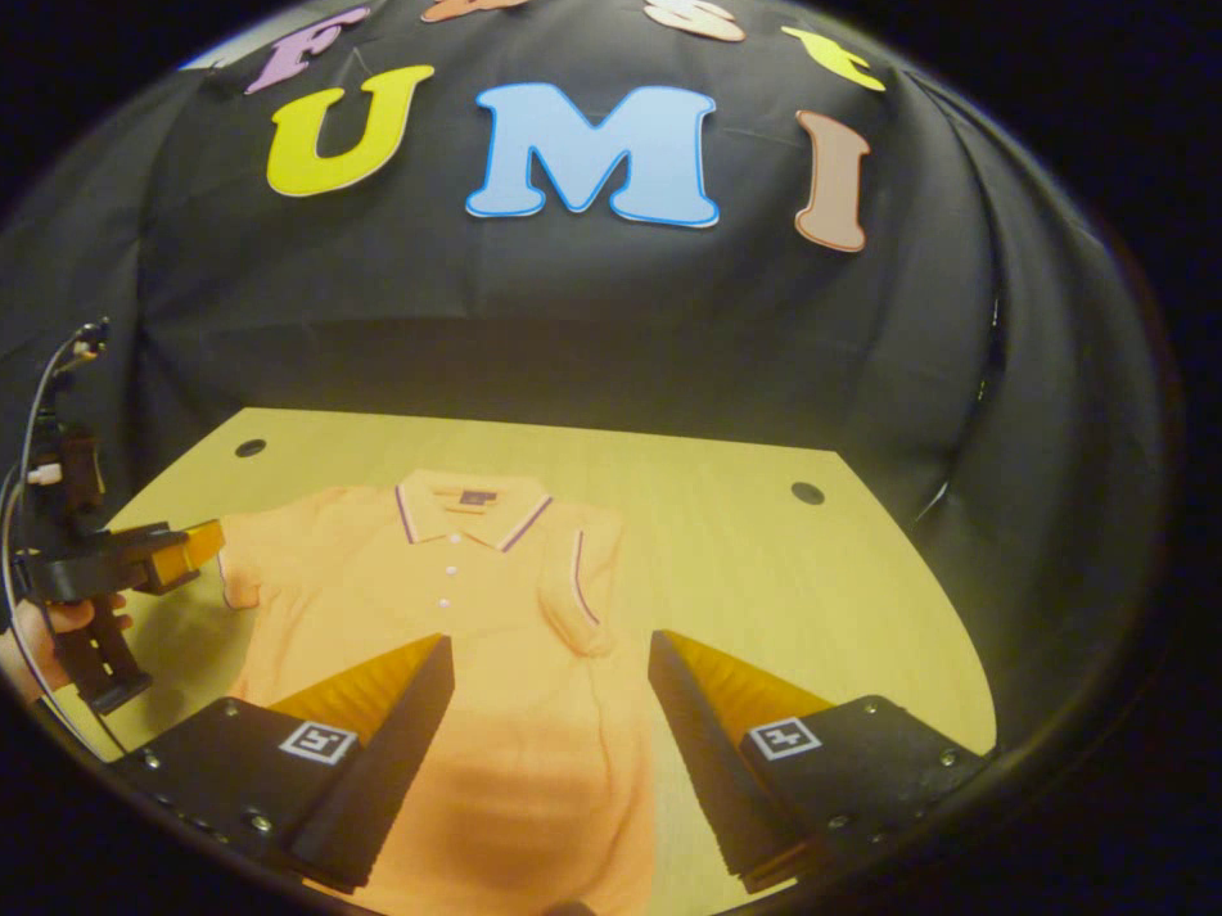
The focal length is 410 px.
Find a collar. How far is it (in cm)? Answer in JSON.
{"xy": [505, 500], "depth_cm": 42.0}
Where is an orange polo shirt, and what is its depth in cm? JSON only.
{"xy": [454, 554], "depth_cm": 35.5}
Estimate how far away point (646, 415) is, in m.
0.599
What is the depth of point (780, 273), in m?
0.467
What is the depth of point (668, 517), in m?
0.431
